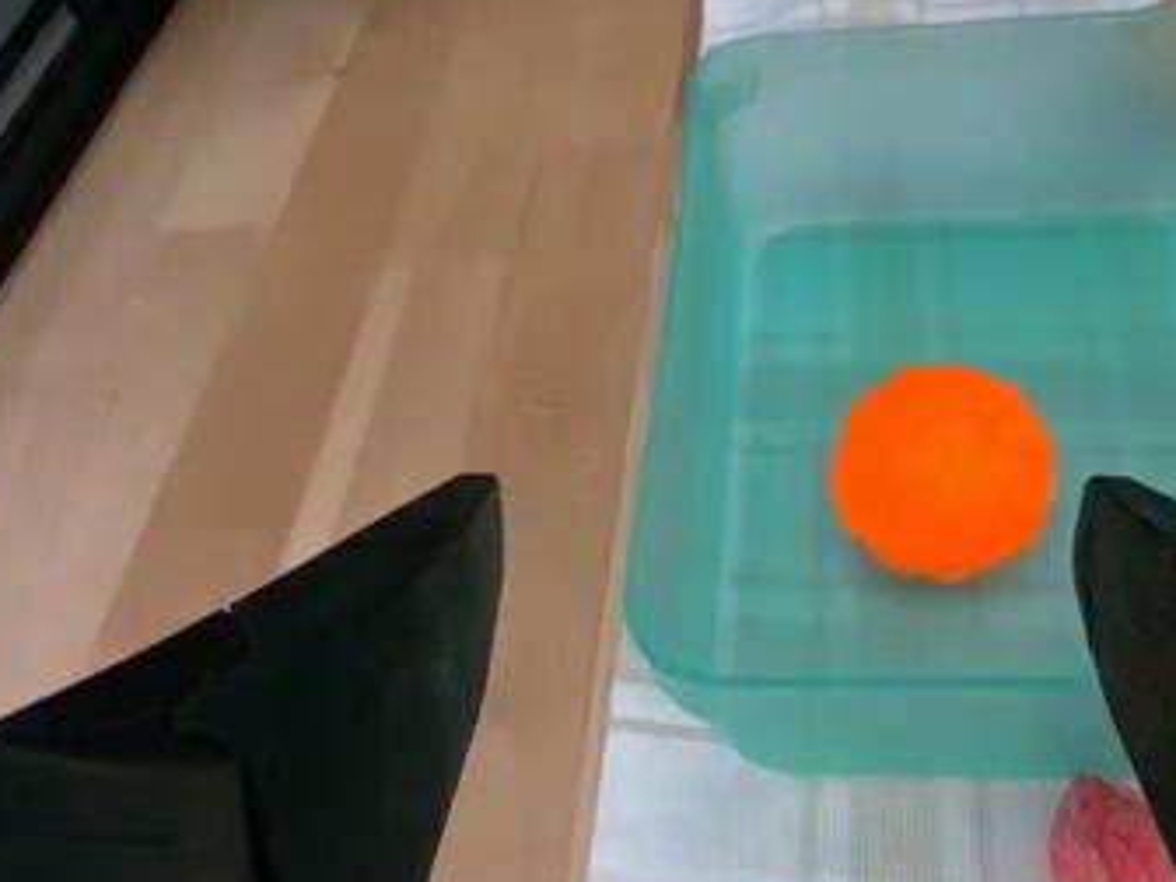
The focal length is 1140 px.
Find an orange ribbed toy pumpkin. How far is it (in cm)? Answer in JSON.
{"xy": [943, 463], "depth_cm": 25.6}
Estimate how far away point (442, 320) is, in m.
0.361
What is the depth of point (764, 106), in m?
0.328
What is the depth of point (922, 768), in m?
0.240
